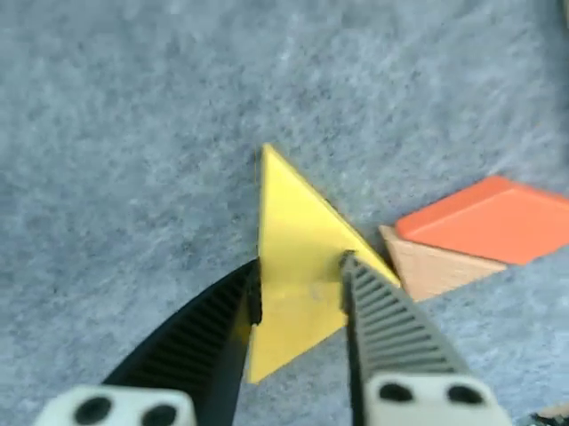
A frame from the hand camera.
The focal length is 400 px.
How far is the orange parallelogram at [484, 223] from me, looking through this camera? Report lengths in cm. 12.9 centimetres
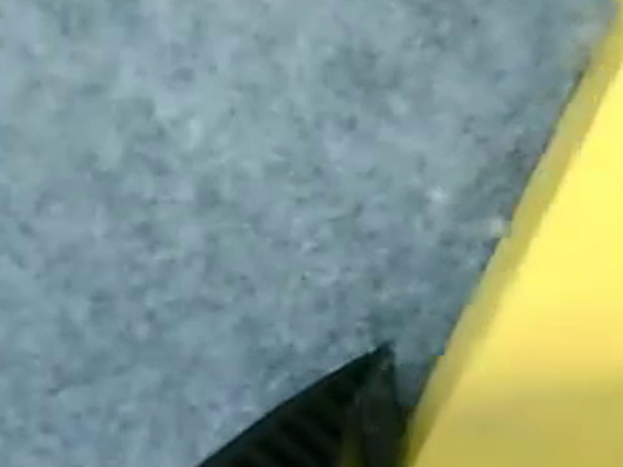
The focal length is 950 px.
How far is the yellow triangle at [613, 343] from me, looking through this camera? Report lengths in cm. 10.6 centimetres
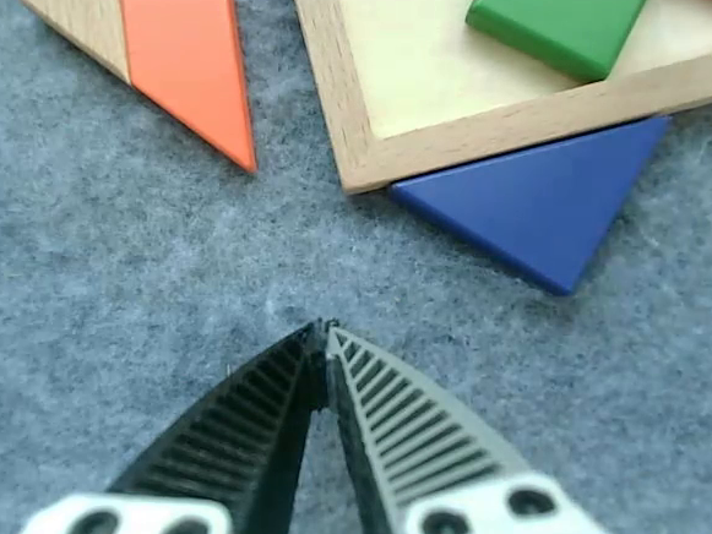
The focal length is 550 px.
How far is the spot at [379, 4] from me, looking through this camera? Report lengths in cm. 13.3 centimetres
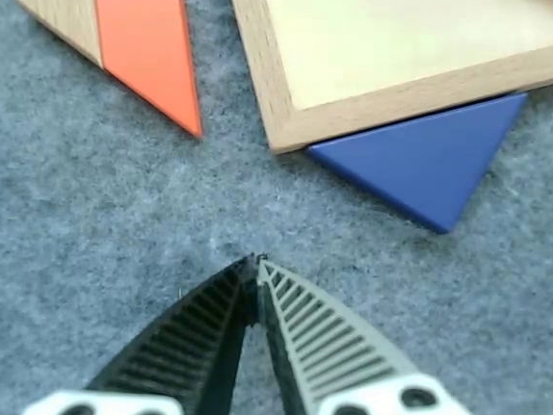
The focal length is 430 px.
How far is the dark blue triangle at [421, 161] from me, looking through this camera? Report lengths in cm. 12.3 centimetres
